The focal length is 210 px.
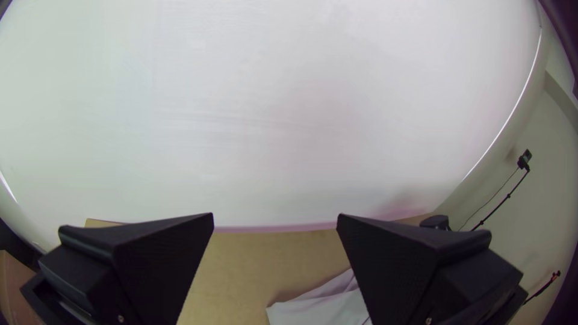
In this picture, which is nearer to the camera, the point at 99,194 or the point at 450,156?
the point at 99,194

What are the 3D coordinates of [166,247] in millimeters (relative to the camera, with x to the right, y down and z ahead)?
(-39, 29, 62)

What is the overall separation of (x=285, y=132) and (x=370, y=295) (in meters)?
0.260

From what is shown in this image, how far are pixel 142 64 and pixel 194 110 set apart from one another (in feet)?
0.305

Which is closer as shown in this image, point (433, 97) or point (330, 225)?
point (433, 97)

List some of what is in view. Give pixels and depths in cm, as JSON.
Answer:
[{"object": "white wall", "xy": [271, 120], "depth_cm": 28.5}]

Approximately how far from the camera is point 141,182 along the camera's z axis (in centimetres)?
30.9

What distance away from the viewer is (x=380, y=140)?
14.32 inches

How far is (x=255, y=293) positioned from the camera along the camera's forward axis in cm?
36.7

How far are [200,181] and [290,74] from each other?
0.226 meters

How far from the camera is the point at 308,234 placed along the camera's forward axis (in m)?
0.510

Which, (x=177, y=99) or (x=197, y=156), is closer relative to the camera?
(x=177, y=99)

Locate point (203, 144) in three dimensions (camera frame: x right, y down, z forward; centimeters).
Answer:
(-10.5, -3.0, 28.7)

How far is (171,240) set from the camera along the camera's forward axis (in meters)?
0.066

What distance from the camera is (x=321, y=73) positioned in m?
0.245

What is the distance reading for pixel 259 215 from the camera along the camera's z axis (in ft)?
1.480

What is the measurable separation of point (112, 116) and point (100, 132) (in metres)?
0.041

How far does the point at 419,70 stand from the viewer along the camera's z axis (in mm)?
259
